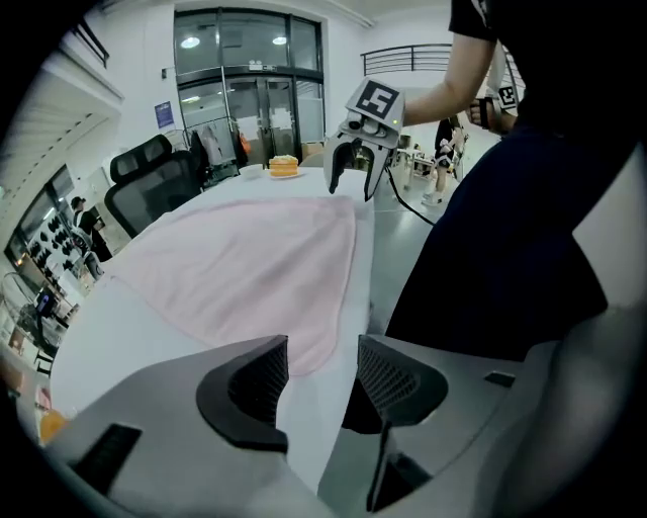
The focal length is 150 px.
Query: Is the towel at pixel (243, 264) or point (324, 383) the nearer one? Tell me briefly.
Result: That's point (324, 383).
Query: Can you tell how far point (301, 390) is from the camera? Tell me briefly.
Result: Around 10.1 centimeters.
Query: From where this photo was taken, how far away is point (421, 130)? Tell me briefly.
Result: Depth: 295.4 centimeters.
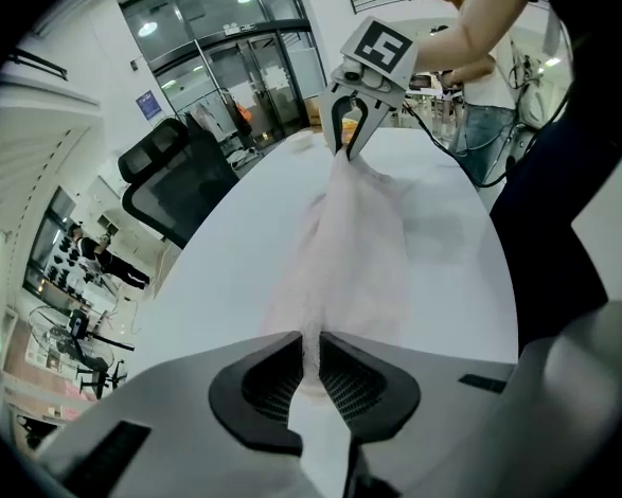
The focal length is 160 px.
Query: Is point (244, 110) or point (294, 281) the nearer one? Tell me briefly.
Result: That's point (294, 281).
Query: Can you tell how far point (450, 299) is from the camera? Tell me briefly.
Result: Around 15.7 centimeters.
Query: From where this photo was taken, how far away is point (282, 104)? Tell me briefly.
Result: Depth: 288.9 centimeters.
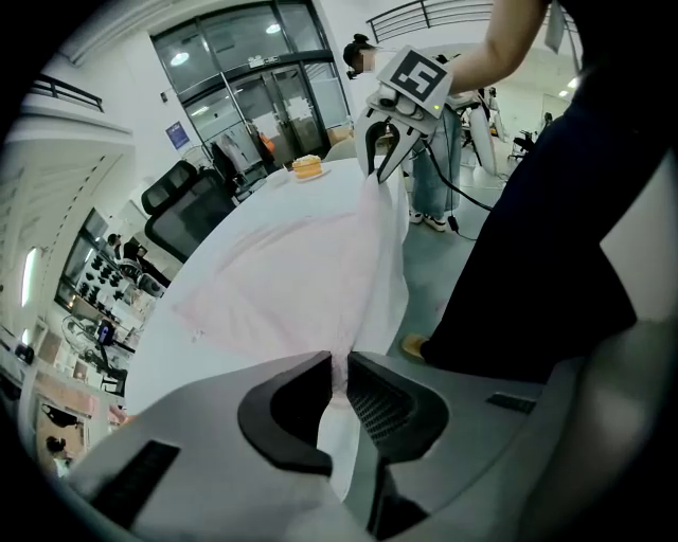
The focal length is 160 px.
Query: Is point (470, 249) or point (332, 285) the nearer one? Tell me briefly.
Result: That's point (332, 285).
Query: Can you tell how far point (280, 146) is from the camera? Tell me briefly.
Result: Around 291.5 centimeters.
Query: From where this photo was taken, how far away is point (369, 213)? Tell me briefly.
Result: Depth: 17.7 centimeters.
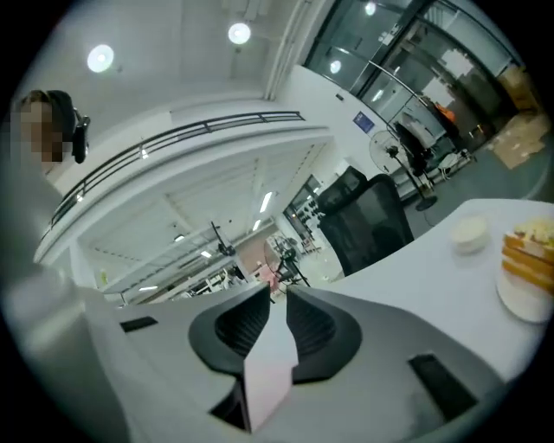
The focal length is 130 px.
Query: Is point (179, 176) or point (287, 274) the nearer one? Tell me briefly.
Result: That's point (179, 176).
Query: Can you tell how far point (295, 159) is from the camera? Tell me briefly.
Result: Around 358.3 centimeters.
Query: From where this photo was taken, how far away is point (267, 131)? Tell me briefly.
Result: Depth: 209.9 centimeters.
